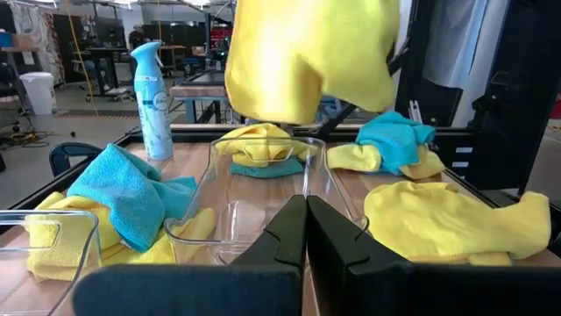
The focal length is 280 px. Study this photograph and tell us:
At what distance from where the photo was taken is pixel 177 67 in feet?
14.89

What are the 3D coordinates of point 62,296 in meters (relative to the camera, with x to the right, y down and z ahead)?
(-0.227, 0.140, 0.289)

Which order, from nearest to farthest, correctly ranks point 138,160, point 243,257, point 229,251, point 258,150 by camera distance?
point 243,257
point 229,251
point 138,160
point 258,150

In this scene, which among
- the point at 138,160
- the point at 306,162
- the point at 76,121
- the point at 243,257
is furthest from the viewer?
the point at 76,121

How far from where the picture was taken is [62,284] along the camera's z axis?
11.91 inches

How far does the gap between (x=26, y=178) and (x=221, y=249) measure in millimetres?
3266

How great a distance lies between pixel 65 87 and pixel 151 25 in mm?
2141

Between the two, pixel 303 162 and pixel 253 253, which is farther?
pixel 303 162

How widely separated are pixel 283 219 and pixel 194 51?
493.7 centimetres

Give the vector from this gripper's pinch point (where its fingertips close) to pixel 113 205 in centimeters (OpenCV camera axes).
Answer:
(-20.4, 3.3, 21.4)

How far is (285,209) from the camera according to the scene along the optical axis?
90 millimetres

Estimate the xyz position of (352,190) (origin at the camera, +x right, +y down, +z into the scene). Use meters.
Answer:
(0.126, 0.053, 0.512)

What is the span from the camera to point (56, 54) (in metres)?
4.53

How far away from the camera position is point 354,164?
0.58 m

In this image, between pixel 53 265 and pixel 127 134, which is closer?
pixel 53 265

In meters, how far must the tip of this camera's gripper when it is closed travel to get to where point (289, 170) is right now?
0.46

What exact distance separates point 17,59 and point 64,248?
5.53m

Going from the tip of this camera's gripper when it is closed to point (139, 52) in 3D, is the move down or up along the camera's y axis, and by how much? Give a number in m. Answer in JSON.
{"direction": "up", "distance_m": 0.235}

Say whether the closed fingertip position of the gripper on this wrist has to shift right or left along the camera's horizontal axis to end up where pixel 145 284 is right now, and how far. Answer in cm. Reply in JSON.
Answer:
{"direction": "left", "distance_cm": 2.7}

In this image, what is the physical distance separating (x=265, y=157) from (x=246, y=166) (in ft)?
0.17

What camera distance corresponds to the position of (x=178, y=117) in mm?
1931

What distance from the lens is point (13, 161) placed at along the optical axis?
2926 millimetres

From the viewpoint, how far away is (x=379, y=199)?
38.0 centimetres

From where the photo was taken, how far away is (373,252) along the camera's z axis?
0.06 meters

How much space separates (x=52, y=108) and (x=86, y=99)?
0.64 metres

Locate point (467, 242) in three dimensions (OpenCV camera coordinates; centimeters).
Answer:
(19.8, 8.8, 30.0)

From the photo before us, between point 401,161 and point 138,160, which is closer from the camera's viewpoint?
point 138,160
